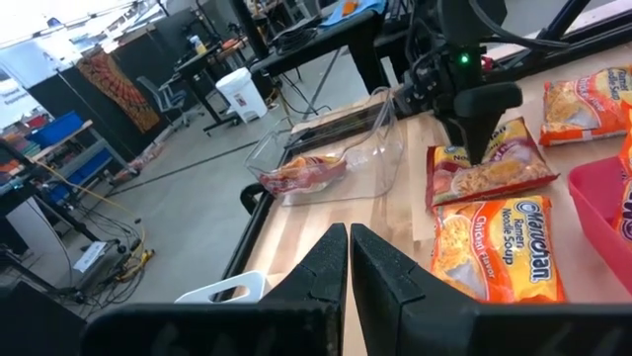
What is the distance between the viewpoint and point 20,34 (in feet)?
13.778

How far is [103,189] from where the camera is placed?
4874 millimetres

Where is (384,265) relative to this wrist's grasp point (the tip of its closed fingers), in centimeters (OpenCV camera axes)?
(0.5, 0.0, -3.6)

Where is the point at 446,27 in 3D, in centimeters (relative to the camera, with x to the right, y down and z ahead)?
(13.0, -15.6, 32.2)

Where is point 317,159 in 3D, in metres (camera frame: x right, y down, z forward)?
(-0.002, -0.038, 0.576)

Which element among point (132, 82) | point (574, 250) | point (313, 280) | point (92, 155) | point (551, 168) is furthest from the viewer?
point (132, 82)

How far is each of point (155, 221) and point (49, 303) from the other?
1314mm

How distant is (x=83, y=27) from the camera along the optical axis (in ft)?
15.650

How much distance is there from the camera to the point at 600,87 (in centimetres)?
38.5

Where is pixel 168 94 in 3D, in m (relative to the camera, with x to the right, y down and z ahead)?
(-2.667, -1.533, 5.640)

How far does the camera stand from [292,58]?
1.069 metres

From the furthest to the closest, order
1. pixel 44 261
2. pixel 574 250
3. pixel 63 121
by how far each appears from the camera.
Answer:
pixel 63 121 > pixel 44 261 > pixel 574 250

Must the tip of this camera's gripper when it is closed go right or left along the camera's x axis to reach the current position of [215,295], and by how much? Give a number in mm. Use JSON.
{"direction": "left", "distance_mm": 140}

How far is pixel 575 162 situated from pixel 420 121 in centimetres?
27.8

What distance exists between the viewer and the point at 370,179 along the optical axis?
1.613ft

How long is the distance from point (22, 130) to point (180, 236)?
282.9cm

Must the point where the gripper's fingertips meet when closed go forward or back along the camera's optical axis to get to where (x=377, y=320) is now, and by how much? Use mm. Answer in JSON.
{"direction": "back", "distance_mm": 38}

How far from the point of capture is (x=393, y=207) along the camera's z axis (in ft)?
1.524

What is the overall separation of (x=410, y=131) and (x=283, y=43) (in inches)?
27.16

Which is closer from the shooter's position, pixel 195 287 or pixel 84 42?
pixel 195 287

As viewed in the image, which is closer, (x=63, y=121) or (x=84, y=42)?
(x=63, y=121)

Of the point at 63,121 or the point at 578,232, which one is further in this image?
the point at 63,121

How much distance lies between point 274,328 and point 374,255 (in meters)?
0.048

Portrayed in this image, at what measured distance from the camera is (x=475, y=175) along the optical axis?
0.402m

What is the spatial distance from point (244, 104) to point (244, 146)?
792 millimetres

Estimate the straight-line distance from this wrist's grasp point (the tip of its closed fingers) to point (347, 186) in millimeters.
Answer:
409

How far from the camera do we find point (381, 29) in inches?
38.35
